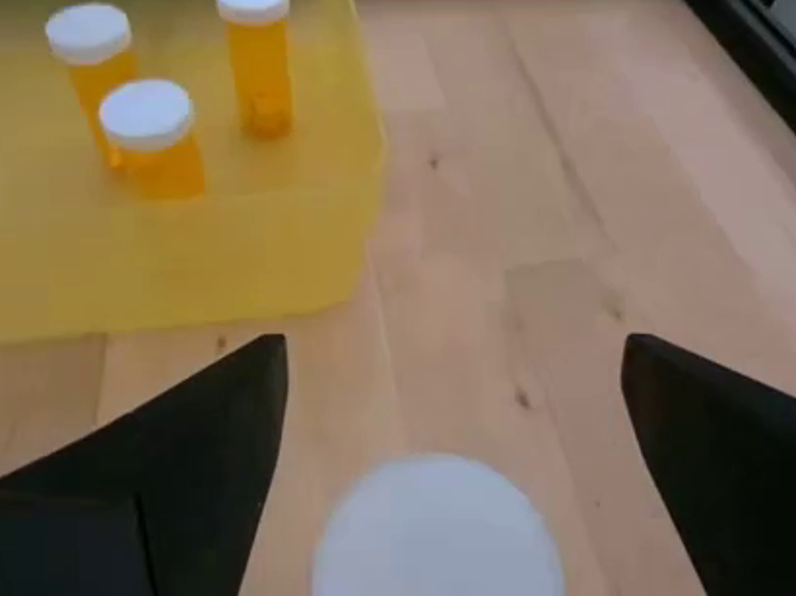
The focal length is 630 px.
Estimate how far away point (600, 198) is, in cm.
26.1
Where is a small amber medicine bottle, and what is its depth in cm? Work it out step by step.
Pixel: (255, 0)
Edge pixels: (230, 56), (288, 54)
Span in the image = sqrt((288 - 230)^2 + (56 - 54)^2) = 58 px
Physical span: about 2.2 cm
Depth = focal length * physical span / span in the image = 630 * 2.2 / 58 = 23.9 cm
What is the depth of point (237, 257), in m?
0.185
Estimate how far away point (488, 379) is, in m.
0.206
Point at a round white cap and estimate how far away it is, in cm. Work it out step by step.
Pixel: (435, 530)
Edge pixels: (329, 525), (544, 525)
Span in the image = 544 - 329 = 215 px
Physical span: about 3.9 cm
Depth = focal length * physical span / span in the image = 630 * 3.9 / 215 = 11.4 cm
